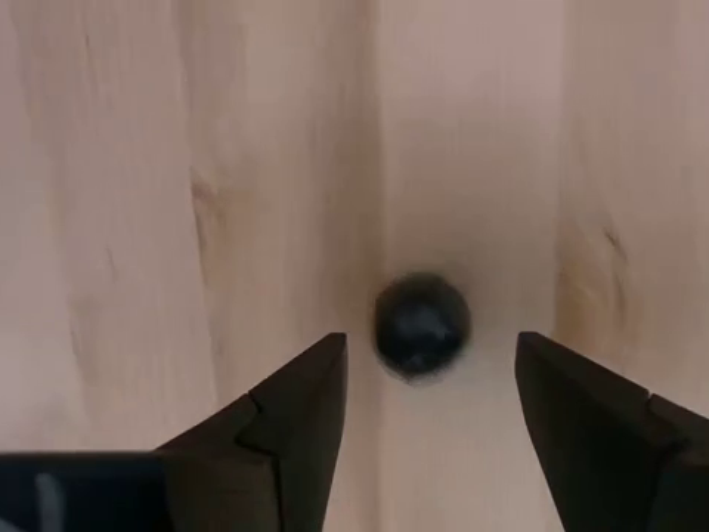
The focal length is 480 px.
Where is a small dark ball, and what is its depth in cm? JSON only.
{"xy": [423, 325], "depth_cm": 10.3}
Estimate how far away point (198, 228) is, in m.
0.12
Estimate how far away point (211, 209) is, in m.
0.12
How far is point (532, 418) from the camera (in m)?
0.10
